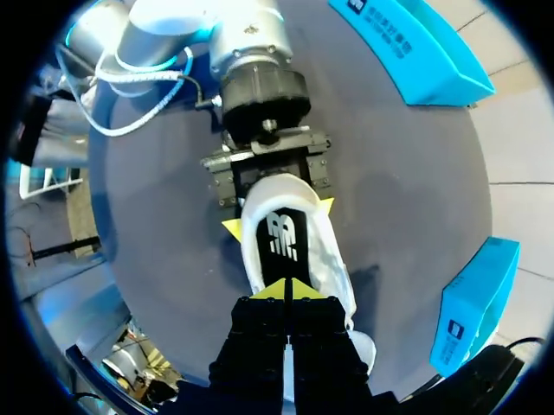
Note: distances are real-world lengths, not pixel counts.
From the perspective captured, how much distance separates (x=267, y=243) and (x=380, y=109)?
27.4cm

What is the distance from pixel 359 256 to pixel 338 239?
46 millimetres

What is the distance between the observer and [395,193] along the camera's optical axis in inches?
9.90

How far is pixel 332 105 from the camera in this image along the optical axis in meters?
0.233

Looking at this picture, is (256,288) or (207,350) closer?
(256,288)

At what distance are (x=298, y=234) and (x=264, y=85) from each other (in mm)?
151

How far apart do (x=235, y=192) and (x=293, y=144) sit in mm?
73

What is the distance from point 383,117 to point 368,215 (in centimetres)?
16.8

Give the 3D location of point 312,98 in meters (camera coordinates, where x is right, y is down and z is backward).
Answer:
(0.033, -0.168, -0.230)

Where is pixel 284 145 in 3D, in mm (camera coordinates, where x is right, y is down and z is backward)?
(-5, -64, -166)

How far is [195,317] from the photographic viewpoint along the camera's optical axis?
23.2 centimetres

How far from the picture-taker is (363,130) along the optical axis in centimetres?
24.0

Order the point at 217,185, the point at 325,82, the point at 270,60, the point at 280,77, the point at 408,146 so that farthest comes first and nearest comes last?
the point at 408,146
the point at 325,82
the point at 217,185
the point at 270,60
the point at 280,77

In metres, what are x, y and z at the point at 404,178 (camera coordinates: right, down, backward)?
(0.188, -0.056, -0.252)

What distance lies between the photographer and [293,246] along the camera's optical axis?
201 millimetres

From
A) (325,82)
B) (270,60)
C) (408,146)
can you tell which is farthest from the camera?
(408,146)

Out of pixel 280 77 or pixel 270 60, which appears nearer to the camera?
pixel 280 77

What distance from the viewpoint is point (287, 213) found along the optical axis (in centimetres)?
19.5

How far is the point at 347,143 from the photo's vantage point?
23.9 cm

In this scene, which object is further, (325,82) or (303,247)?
(325,82)

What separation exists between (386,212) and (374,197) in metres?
0.032

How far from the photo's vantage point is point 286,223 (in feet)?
0.644

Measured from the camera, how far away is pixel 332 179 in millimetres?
240
